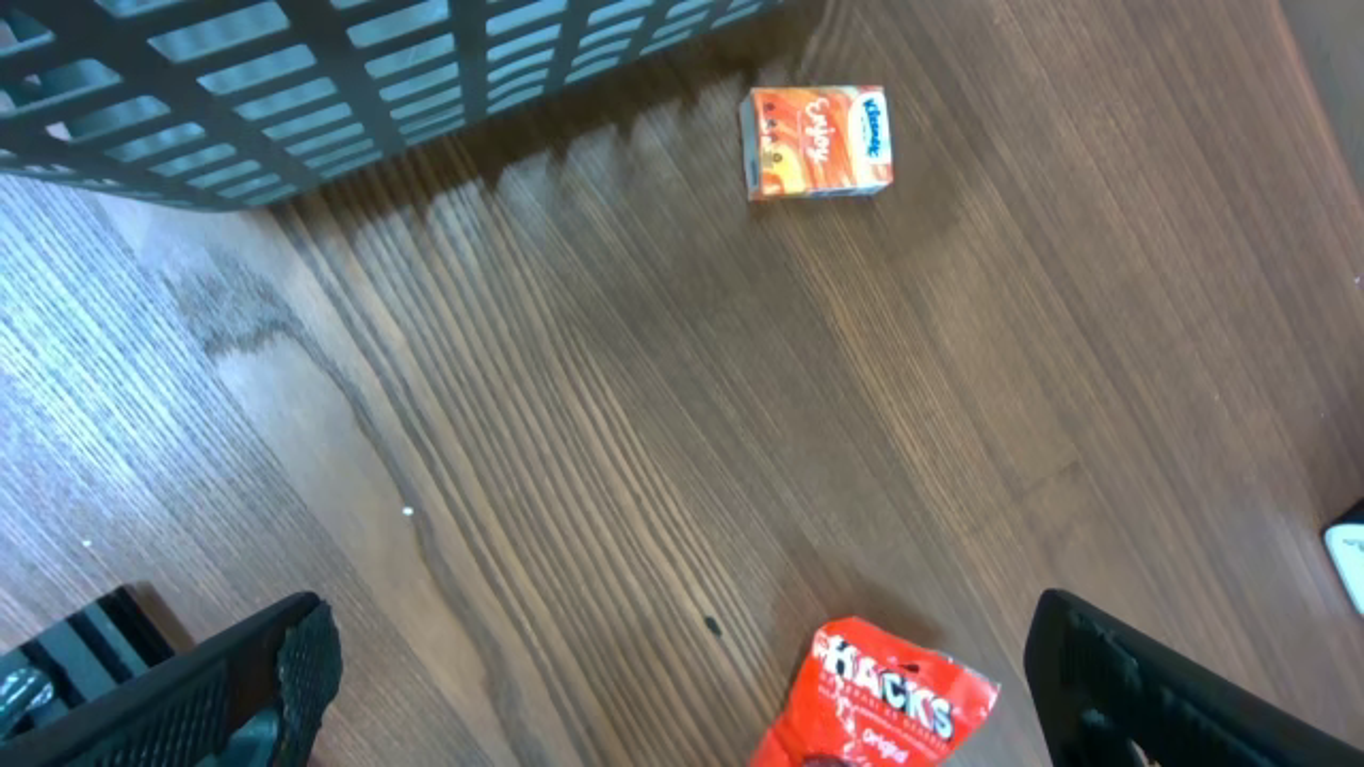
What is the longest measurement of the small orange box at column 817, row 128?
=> 7.6 centimetres.
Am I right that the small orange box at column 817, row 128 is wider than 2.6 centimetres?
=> Yes.
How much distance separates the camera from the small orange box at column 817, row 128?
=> Around 34.6 centimetres.
